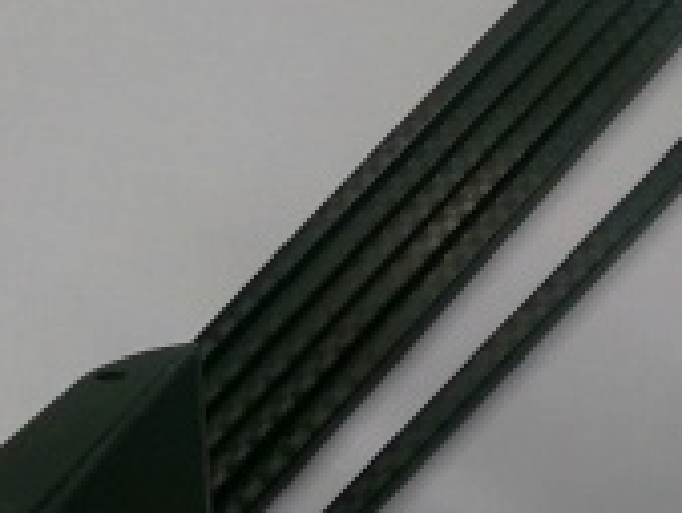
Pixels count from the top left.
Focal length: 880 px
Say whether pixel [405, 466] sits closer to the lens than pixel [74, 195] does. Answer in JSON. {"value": true}
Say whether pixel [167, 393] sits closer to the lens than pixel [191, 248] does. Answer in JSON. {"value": true}
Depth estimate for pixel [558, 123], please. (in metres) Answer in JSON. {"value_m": 0.165}
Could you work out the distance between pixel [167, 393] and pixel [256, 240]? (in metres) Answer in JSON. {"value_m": 0.077}
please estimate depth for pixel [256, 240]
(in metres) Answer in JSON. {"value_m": 0.163}
